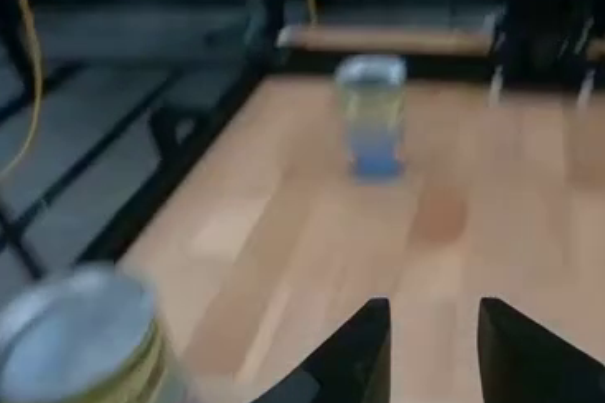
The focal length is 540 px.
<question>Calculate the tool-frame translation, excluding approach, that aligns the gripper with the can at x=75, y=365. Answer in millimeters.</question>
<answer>128 mm to the left, 64 mm down</answer>
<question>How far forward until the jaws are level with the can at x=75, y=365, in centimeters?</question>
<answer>7.4 cm</answer>
